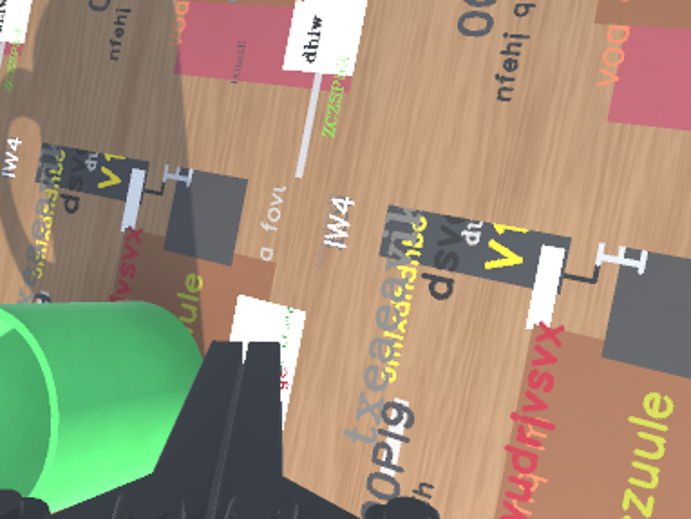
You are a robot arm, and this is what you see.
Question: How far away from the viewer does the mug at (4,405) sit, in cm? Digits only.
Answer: 29

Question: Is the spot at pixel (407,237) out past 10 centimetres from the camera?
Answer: Yes.

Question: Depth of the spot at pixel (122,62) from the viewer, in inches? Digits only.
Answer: 13

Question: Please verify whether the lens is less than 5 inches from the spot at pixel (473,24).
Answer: No.

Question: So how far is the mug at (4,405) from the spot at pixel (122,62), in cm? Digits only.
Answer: 15

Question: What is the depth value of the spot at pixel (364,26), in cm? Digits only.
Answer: 27

